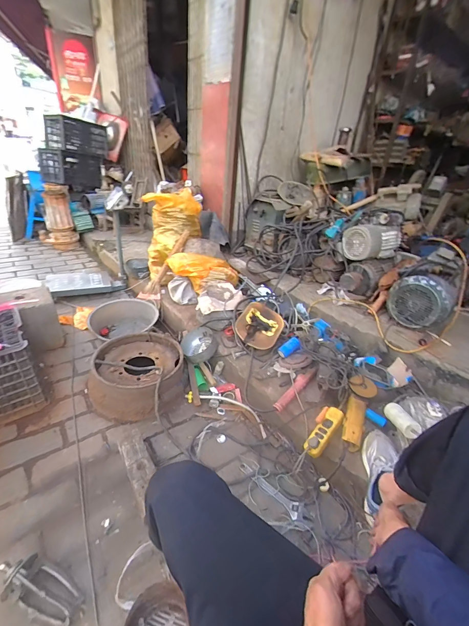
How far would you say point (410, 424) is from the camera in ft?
2.85

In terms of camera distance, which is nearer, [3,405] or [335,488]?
[335,488]

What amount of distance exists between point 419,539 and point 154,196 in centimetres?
193.4

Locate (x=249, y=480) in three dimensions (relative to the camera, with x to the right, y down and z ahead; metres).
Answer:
(0.054, 0.597, 1.047)

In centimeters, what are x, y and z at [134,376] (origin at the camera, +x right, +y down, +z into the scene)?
(-44.9, 28.7, 132.1)

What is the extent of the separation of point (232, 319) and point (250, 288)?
394mm

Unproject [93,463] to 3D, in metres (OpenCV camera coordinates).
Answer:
(-0.508, 0.543, 1.059)

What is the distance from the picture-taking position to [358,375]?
116.0cm

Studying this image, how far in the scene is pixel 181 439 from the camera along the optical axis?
1.17 m

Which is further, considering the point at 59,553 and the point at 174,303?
the point at 174,303

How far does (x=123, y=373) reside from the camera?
1331 millimetres

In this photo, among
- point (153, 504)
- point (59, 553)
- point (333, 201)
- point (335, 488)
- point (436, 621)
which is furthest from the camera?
point (333, 201)

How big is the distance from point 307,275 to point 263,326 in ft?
1.99

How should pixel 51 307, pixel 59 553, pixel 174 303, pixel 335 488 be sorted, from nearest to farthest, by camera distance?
pixel 59 553
pixel 335 488
pixel 51 307
pixel 174 303

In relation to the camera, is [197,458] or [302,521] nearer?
[302,521]

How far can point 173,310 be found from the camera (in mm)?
1866

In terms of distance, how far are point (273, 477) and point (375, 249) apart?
1.20 meters

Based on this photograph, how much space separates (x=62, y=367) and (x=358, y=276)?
1618mm

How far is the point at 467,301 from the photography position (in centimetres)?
155.2

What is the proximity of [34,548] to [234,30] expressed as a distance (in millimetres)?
2663

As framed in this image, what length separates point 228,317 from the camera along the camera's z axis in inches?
60.11

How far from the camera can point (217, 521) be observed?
19.48 inches

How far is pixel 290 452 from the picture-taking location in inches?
45.68
